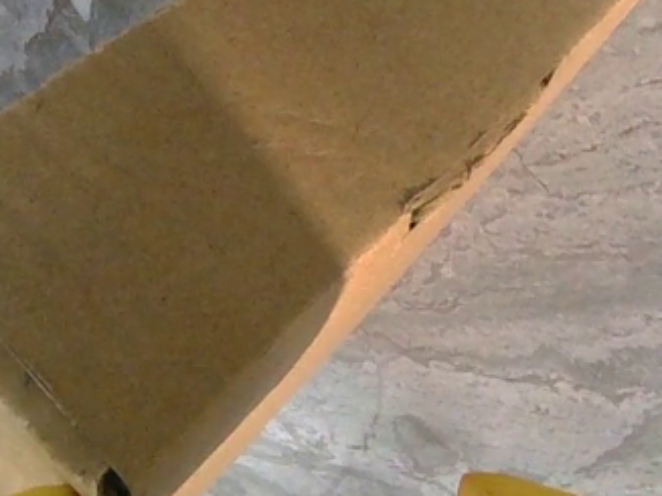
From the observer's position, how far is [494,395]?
0.28m

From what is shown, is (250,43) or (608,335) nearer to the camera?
(250,43)

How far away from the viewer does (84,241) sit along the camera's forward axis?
0.288ft

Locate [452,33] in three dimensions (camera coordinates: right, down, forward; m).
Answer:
(0.018, -0.032, 0.118)

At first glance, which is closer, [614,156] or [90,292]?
[90,292]

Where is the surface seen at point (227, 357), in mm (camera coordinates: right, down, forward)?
(-12, 12, 88)

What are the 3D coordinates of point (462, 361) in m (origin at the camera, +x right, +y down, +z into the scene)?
(0.044, 0.038, 0.276)

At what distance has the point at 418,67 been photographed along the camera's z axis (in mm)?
113

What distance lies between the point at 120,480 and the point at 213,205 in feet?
0.11

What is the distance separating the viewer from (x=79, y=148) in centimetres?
9.2

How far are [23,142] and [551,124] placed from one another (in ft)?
0.45

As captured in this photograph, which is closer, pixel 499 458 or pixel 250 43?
pixel 250 43

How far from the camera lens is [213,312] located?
0.293 ft

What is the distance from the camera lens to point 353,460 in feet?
1.24

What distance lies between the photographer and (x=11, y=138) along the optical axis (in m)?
0.09

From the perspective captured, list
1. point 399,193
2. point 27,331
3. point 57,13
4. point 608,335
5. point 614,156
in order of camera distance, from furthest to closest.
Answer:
point 57,13
point 608,335
point 614,156
point 399,193
point 27,331

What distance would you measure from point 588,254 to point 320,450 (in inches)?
8.63

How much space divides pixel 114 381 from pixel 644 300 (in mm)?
164

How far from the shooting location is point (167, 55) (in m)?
0.10

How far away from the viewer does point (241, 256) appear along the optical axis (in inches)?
3.67

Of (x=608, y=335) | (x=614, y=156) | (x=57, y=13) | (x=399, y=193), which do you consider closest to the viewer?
(x=399, y=193)

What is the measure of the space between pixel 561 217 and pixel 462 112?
10.6 centimetres

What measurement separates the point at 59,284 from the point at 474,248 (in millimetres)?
167
